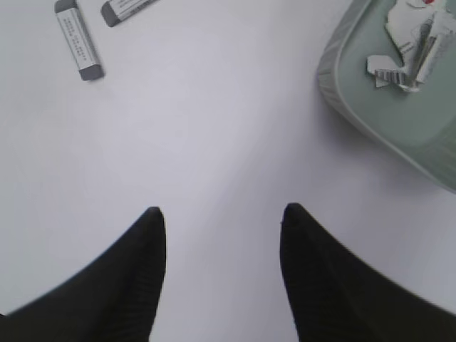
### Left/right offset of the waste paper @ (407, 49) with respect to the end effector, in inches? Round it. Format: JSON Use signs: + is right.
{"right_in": 6}

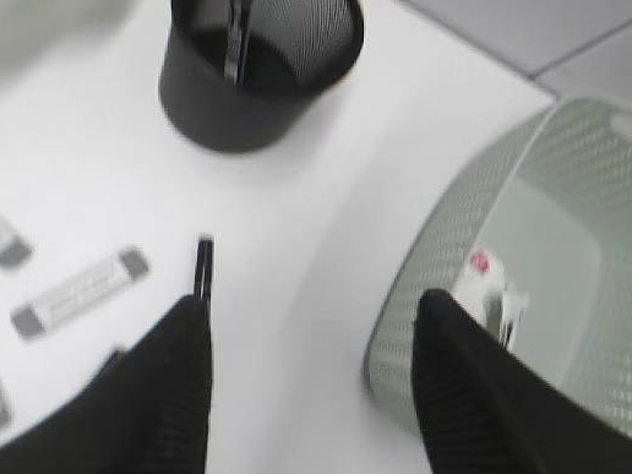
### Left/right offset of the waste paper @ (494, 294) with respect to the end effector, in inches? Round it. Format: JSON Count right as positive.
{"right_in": 4}

